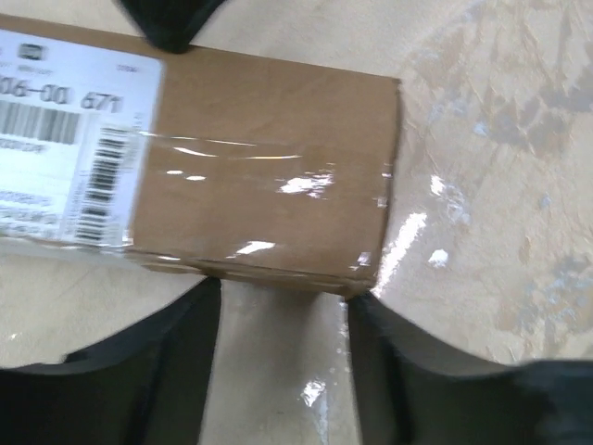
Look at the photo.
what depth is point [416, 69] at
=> Approximately 0.203 m
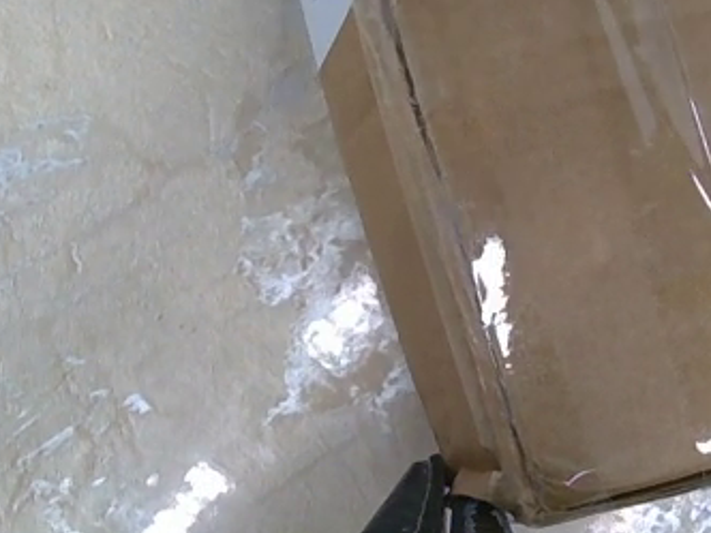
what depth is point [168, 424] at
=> Approximately 0.186 m
